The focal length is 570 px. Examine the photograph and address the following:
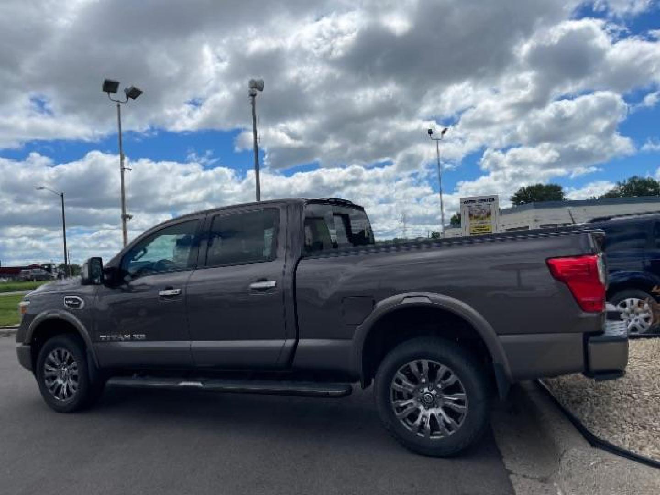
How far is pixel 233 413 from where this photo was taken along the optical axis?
5.69 metres

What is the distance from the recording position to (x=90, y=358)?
570cm

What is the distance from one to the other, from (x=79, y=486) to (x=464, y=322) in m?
2.93

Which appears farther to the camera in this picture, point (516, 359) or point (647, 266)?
point (647, 266)

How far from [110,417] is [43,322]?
123cm

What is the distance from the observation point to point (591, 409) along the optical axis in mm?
4559

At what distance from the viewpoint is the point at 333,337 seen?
4.42 m

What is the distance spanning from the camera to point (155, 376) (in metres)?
5.45

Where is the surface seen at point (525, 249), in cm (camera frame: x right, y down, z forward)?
(131, 1, 384)

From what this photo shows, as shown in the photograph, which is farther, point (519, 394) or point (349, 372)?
point (519, 394)

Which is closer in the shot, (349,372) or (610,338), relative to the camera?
(610,338)

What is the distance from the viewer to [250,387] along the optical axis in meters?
4.69

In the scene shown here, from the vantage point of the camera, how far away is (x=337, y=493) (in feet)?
12.0

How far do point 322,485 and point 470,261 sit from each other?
181 centimetres

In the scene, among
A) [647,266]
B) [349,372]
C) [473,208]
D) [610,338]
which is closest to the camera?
[610,338]

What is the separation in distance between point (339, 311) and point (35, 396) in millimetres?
4435

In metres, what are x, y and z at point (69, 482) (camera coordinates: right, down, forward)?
(-1.83, 1.65, 4.04)

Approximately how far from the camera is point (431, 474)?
12.8 feet

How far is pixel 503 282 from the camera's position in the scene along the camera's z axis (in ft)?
12.7

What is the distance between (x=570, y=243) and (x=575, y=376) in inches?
91.4

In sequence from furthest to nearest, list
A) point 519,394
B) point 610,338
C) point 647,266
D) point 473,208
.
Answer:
point 473,208 → point 647,266 → point 519,394 → point 610,338

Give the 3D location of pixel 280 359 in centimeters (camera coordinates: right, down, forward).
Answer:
(-40, 90, 462)

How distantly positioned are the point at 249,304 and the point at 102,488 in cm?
169
